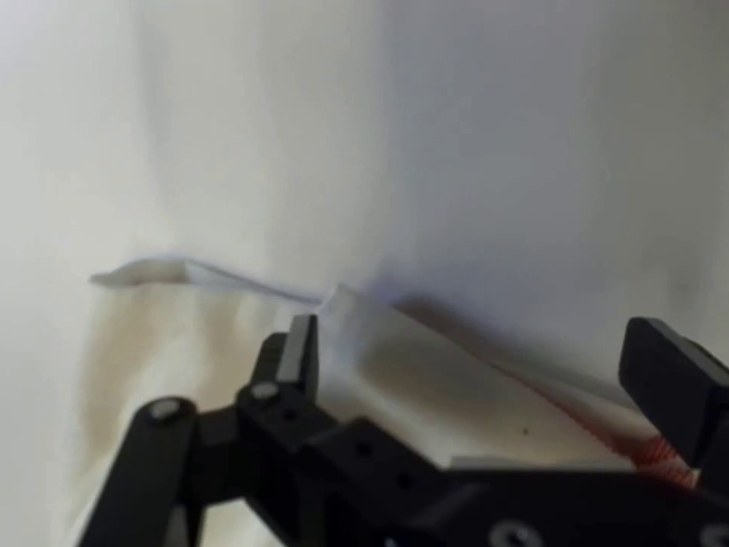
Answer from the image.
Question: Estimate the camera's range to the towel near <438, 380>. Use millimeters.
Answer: 185 millimeters

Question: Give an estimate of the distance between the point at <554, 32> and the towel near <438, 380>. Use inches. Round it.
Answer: 5 inches

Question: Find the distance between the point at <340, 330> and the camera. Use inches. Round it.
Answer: 7 inches

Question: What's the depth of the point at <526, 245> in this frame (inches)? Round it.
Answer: 8 inches

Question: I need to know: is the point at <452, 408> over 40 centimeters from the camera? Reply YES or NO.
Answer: NO

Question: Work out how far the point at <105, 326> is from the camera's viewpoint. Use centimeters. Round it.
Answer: 20 centimeters

